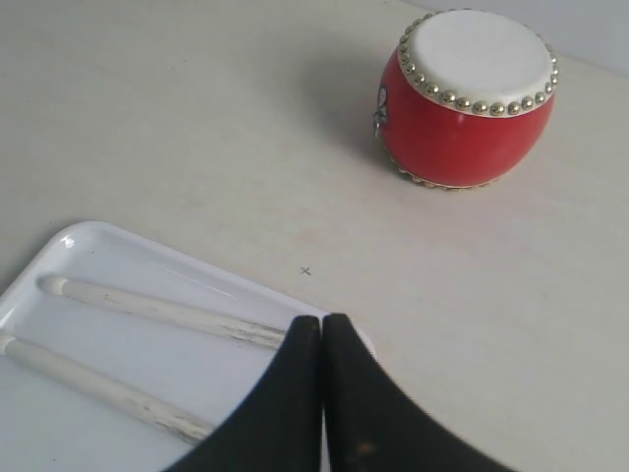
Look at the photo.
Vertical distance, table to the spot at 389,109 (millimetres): 62
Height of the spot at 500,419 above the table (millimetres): 0
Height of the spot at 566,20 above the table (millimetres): 35
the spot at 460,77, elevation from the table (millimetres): 104
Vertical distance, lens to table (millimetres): 335
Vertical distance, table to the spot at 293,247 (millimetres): 0
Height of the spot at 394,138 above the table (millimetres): 43
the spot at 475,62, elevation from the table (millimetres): 104
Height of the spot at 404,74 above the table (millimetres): 93
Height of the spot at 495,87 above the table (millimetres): 104
